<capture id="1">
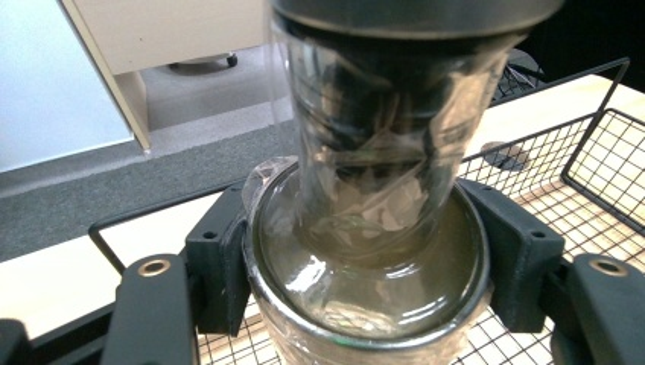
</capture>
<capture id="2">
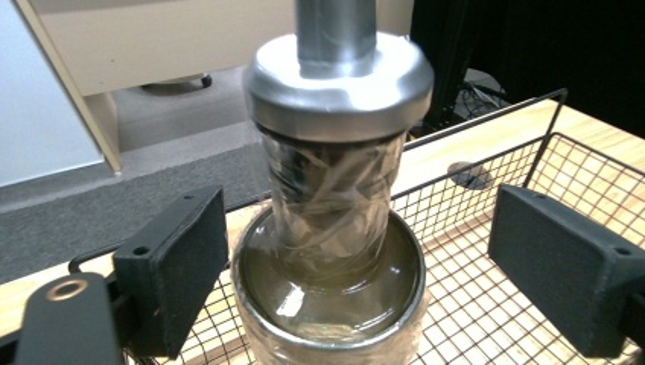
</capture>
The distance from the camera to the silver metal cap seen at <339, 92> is 5.2 centimetres.
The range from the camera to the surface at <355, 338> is 7.8 centimetres.
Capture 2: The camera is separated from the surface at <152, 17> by 108.2 centimetres.
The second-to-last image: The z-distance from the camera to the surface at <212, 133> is 144.2 centimetres.
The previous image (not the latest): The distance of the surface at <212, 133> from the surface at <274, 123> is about 27.4 centimetres.
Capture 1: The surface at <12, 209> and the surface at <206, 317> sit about 152.7 centimetres from each other.
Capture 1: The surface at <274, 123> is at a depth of 146.1 centimetres.
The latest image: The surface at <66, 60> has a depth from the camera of 105.2 centimetres.
